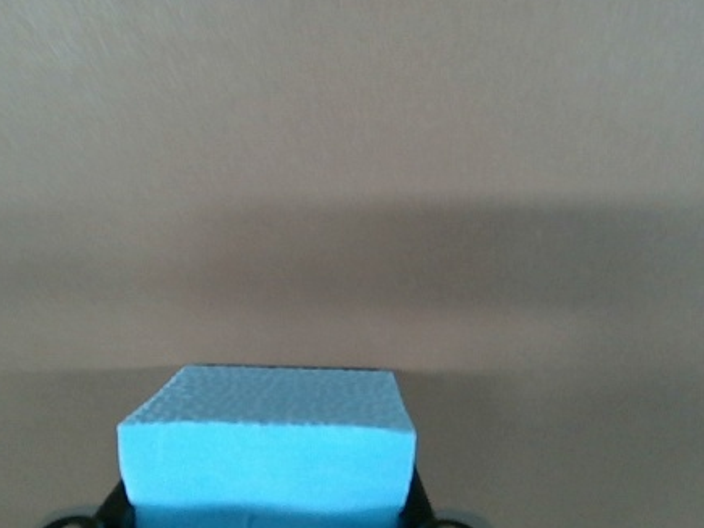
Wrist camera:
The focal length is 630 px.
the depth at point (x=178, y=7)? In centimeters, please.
Roughly 16 cm from the viewpoint.
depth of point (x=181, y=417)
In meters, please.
I'd say 0.14 m.
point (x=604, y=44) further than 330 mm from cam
no
